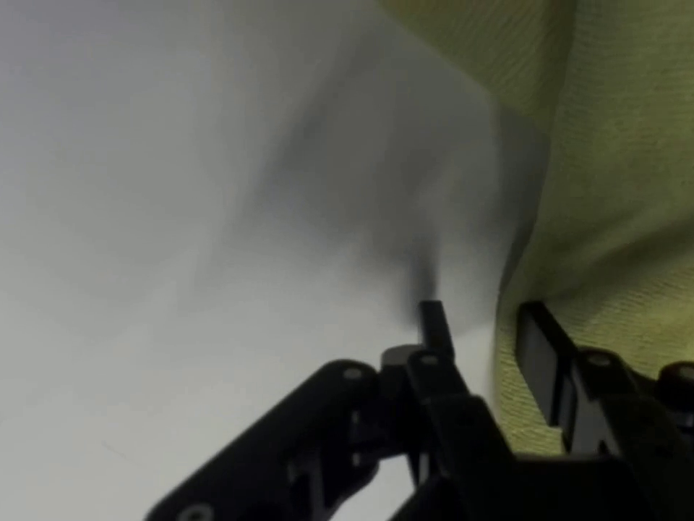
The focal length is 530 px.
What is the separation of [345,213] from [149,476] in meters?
0.15

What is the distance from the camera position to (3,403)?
22.6 cm

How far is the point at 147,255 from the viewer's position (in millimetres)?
180

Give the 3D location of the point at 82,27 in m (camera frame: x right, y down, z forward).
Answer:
(-0.070, -0.062, 0.147)

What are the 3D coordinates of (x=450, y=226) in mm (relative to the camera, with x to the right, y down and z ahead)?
(32, -10, 161)

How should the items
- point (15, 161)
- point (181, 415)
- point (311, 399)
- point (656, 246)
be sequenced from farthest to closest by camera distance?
point (181, 415) → point (15, 161) → point (656, 246) → point (311, 399)

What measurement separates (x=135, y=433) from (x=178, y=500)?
0.501 feet

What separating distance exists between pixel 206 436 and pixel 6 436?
3.48 inches

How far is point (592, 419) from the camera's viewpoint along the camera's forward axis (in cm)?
10.3

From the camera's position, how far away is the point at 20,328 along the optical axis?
20.4 cm

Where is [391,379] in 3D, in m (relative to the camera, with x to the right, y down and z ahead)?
(0.011, 0.028, 0.126)

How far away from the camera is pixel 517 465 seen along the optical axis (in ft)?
0.28

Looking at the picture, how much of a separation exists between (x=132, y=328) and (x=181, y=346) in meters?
0.02

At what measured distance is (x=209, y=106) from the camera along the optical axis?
153 millimetres

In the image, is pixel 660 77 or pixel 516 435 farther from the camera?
pixel 516 435

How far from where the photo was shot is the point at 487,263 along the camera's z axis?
0.542 ft

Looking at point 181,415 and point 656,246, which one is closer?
point 656,246

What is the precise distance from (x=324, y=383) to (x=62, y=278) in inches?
4.70

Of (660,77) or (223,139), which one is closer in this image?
(660,77)

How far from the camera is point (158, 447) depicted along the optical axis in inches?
8.89

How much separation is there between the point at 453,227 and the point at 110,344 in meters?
0.13

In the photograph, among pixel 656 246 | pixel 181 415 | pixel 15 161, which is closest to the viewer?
pixel 656 246

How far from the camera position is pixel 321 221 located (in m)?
0.17
